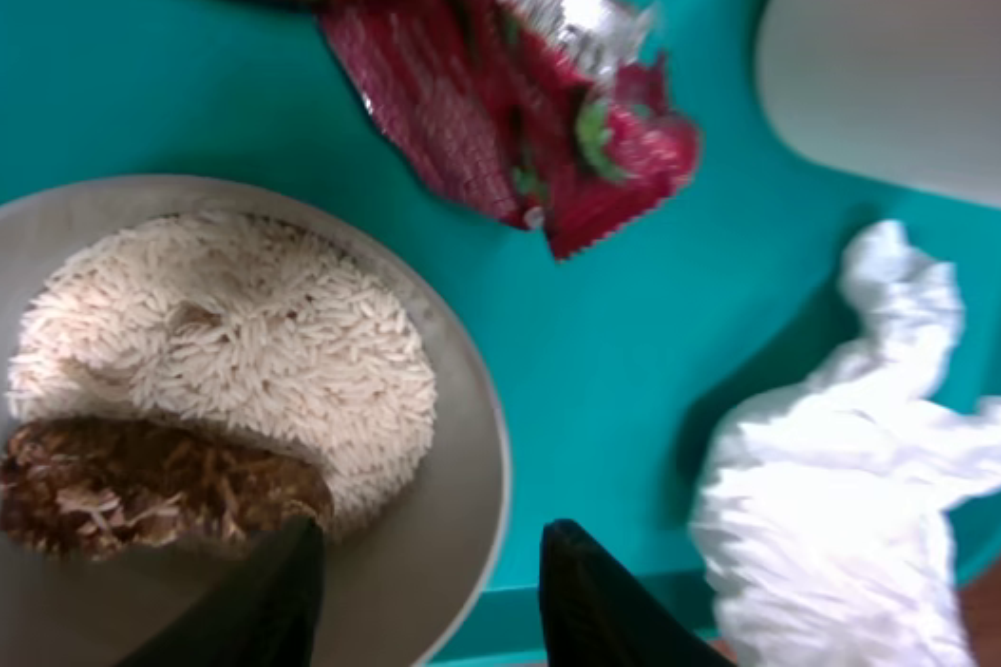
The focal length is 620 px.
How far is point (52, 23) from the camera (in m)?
0.13
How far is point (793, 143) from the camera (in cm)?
14.9
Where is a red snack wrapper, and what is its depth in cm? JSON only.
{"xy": [515, 99], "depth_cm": 11.3}
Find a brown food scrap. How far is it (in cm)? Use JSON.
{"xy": [114, 485], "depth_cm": 13.2}
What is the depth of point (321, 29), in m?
0.14
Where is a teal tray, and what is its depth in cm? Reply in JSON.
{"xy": [139, 76], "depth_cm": 13.5}
